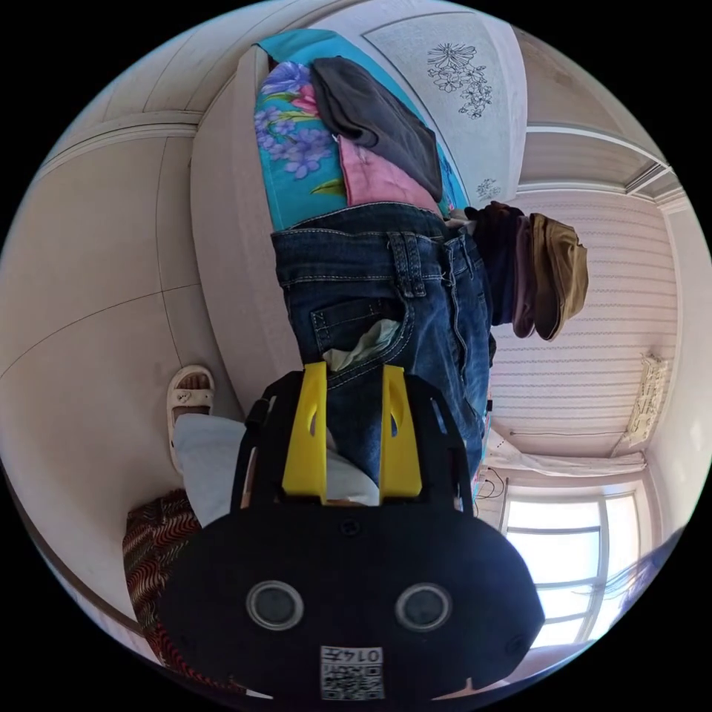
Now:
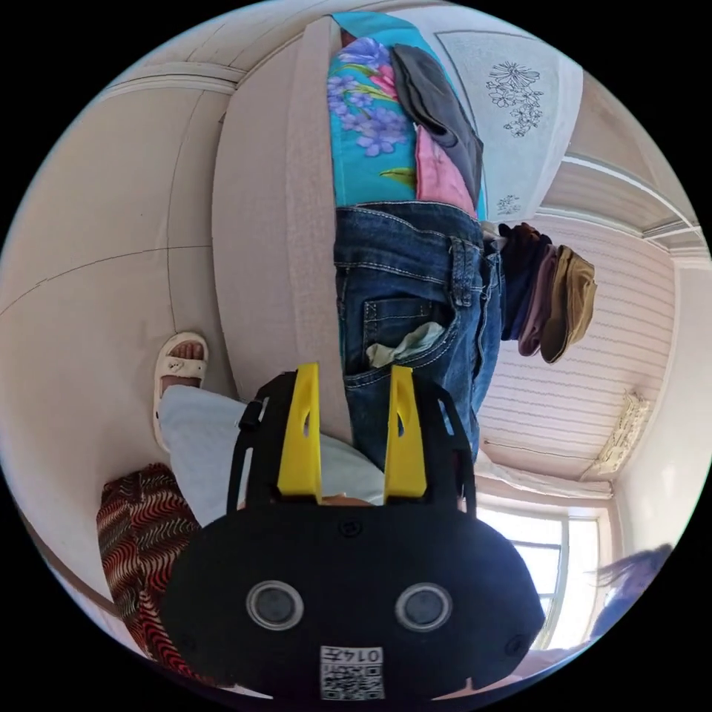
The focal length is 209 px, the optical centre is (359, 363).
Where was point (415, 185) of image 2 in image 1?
[345, 193]
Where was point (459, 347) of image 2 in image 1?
[424, 339]
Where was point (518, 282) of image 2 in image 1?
[497, 262]
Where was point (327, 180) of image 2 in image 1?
[266, 211]
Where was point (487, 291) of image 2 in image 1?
[450, 277]
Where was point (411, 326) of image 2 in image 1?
[365, 327]
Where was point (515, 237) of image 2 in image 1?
[484, 218]
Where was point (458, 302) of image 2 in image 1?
[408, 294]
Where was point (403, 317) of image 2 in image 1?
[354, 319]
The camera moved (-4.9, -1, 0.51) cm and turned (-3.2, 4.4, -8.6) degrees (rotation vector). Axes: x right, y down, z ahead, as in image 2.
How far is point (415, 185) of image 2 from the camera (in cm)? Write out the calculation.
Match in image 1: (345, 193)
Lens distortion: too large to triangulate
Estimated depth ≈ 14.3 cm
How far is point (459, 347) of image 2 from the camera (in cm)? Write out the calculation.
Match in image 1: (424, 339)
Lens distortion: too large to triangulate
Estimated depth ≈ 19.3 cm
